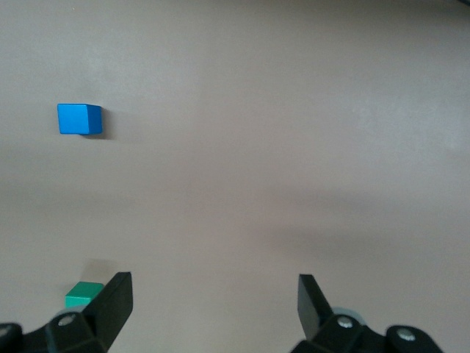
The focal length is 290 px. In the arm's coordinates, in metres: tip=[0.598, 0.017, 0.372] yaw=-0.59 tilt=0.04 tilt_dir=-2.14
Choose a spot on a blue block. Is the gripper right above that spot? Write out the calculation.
Blue block: at (79, 118)
Spot straight below the gripper: (228, 178)
Offset right in the image ≈ -0.242 m
Offset up in the image ≈ 0.109 m
Image right, in the arm's axes = (cos(yaw), sin(yaw)) = (cos(-0.59), sin(-0.59)) = (0.831, -0.556)
Image up, in the arm's axes = (-sin(yaw), cos(yaw)) = (0.556, 0.831)
Move = offset right × image right + offset up × image up = -0.242 × (0.831, -0.556) + 0.109 × (0.556, 0.831) = (-0.140, 0.225) m
New position = tip + move = (0.598, 0.017) + (-0.140, 0.225) = (0.458, 0.242) m
Length of the move = √((-0.140)² + 0.225²) = 0.265 m
Lined up (within 0.02 m)? 0.265 ≥ 0.02, so no
